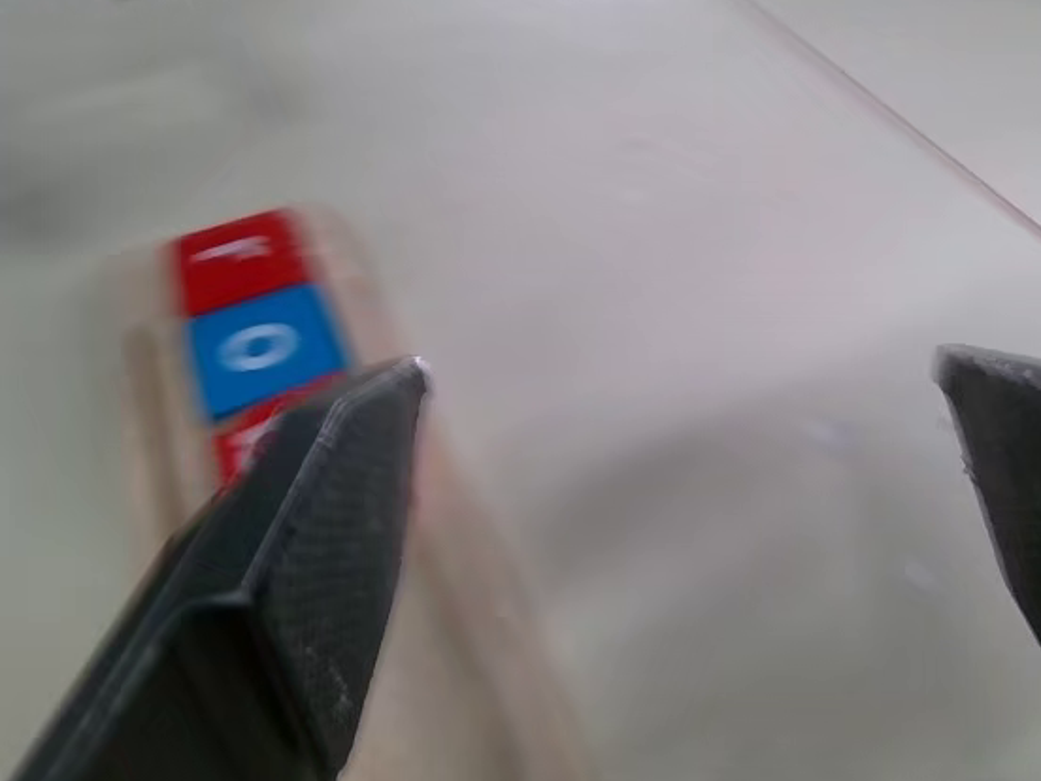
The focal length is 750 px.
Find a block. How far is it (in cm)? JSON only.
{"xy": [261, 346], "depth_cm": 16.8}
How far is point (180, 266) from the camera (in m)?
0.18
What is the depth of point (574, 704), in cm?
12.8
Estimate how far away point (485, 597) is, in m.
0.14
